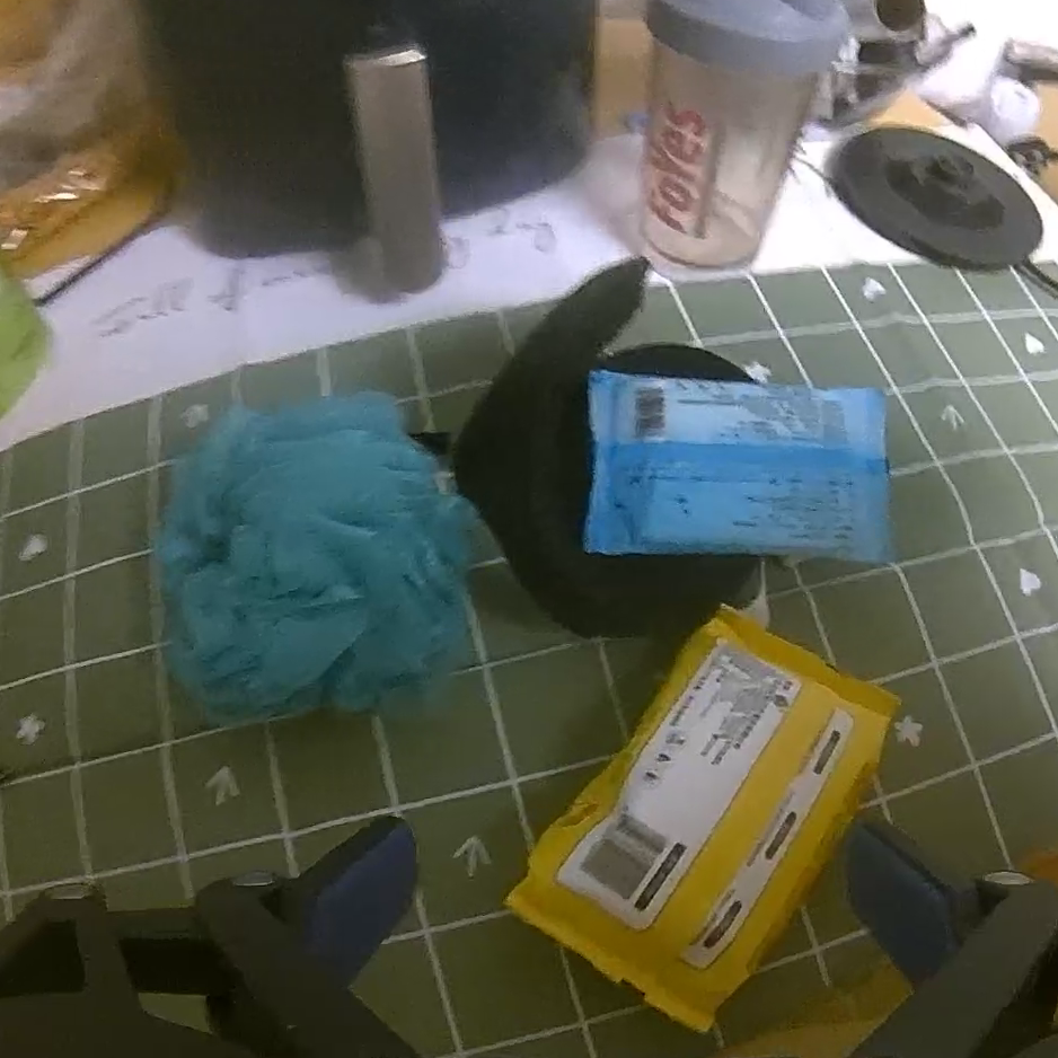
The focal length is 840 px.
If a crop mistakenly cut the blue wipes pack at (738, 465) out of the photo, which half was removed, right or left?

right

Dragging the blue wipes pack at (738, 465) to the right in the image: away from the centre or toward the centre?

away from the centre

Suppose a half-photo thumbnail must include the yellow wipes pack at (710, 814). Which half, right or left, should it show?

right

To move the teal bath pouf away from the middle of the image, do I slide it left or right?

left

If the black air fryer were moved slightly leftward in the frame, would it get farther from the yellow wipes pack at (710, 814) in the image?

yes

